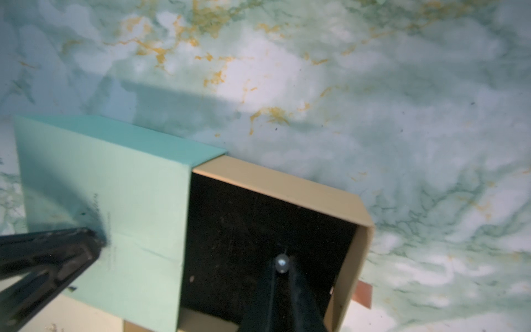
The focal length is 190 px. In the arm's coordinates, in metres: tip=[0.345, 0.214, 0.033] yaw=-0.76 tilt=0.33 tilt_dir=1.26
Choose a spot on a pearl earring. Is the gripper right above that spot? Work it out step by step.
Pearl earring: at (281, 262)
Where the gripper would land: (276, 268)
Offset right in the image ≈ 0.004 m
Offset up in the image ≈ 0.008 m
Image right, in the arm's axes = (cos(yaw), sin(yaw)) = (cos(-0.76), sin(-0.76)) = (0.725, -0.689)
Image up, in the arm's axes = (-sin(yaw), cos(yaw)) = (0.689, 0.725)
Move = offset right × image right + offset up × image up = 0.004 × (0.725, -0.689) + 0.008 × (0.689, 0.725) = (0.008, 0.003) m
Goal = tip + move = (0.345, 0.214) + (0.008, 0.003) = (0.353, 0.217) m
Length of the move = √(0.008² + 0.003²) = 0.009 m
Lined up (within 0.02 m)? 0.009 < 0.02, so yes
